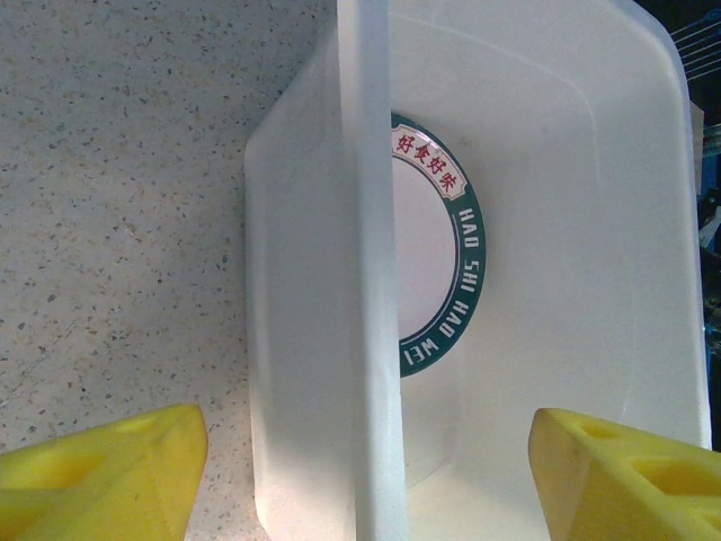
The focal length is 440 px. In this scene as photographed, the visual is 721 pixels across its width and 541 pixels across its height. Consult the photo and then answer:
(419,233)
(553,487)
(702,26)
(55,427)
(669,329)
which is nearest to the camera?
(553,487)

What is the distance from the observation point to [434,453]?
36.8cm

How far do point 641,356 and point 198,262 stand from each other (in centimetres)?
27.8

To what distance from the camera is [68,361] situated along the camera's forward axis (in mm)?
234

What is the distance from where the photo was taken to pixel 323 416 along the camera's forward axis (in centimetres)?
17.4

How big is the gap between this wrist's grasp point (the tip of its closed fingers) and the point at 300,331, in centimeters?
10.8

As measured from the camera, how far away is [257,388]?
263mm

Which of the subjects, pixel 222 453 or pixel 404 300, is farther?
pixel 404 300

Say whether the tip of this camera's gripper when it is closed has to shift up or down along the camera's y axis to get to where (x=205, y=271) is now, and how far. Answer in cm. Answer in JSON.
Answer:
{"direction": "up", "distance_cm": 3.4}

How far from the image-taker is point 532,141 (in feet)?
1.029

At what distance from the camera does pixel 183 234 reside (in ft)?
0.882

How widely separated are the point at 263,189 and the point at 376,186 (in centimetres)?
13.6

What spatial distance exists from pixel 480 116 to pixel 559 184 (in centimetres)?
7.4

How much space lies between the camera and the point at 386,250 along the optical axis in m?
0.129

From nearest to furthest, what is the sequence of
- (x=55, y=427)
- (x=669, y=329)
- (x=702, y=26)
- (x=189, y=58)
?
(x=55, y=427) → (x=669, y=329) → (x=189, y=58) → (x=702, y=26)

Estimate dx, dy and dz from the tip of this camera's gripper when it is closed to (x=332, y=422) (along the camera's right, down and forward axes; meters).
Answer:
(-0.012, 0.023, 0.073)

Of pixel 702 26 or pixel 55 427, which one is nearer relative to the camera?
pixel 55 427

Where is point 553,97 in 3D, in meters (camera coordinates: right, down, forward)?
(0.125, -0.112, 0.282)

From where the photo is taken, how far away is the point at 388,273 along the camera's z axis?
0.129 m

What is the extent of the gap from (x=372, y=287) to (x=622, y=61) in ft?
0.737

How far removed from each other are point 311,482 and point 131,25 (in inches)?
10.74

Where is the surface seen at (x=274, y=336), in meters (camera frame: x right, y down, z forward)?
(-0.045, 0.035, 0.231)

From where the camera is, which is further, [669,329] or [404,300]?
[404,300]

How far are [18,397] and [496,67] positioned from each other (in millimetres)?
322

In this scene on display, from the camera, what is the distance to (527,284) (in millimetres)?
326

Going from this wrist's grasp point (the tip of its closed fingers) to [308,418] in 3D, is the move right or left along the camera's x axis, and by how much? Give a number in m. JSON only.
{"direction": "left", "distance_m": 0.024}

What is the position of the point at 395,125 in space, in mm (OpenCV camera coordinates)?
(25, -100, 305)
